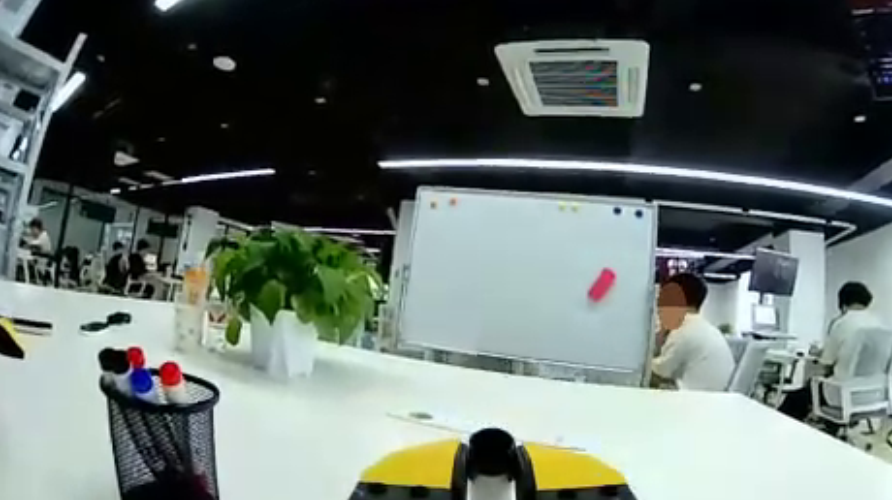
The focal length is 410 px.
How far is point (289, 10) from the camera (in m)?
2.219
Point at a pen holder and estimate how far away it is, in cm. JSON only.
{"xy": [159, 440], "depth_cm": 16.6}
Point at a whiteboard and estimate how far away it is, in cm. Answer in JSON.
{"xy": [509, 262], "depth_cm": 145.1}
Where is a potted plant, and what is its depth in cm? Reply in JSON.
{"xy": [287, 281], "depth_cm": 68.2}
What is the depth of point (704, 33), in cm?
197.2
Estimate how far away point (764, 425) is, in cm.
57.6
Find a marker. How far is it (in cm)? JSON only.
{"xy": [491, 446], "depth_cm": 11.0}
